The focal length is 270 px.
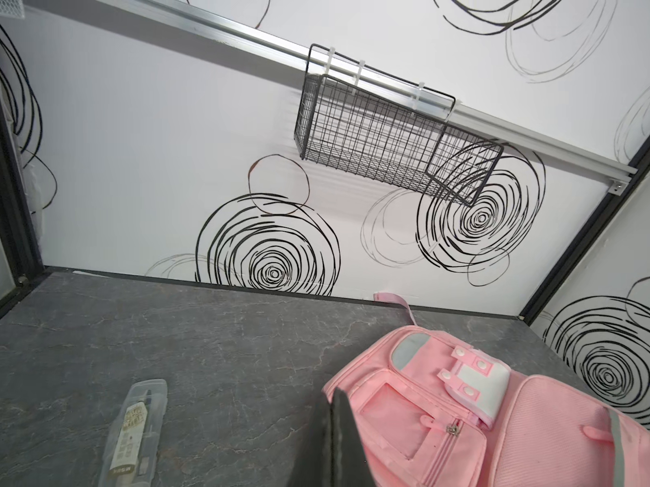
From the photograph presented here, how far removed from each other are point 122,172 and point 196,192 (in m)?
0.121

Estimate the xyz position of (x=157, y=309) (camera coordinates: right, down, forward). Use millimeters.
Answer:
(-291, 108, 479)

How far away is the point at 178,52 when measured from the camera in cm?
42.7

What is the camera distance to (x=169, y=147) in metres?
0.488

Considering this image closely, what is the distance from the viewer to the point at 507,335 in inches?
27.19

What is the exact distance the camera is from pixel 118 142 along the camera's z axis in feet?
1.554

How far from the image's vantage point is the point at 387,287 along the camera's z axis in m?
0.693

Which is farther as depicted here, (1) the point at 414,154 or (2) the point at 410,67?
(1) the point at 414,154

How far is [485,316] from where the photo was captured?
75.6 centimetres

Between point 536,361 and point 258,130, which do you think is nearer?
point 258,130

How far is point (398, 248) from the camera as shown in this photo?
25.62 inches

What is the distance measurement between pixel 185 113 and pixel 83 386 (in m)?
0.401

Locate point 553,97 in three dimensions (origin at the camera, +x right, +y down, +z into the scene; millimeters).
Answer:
(452, -270, 527)

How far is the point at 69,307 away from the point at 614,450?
0.757m

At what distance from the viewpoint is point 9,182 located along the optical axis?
446 millimetres

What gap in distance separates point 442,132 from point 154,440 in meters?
0.596

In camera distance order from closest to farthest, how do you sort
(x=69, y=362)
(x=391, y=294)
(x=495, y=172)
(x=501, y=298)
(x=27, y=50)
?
(x=69, y=362), (x=27, y=50), (x=495, y=172), (x=391, y=294), (x=501, y=298)
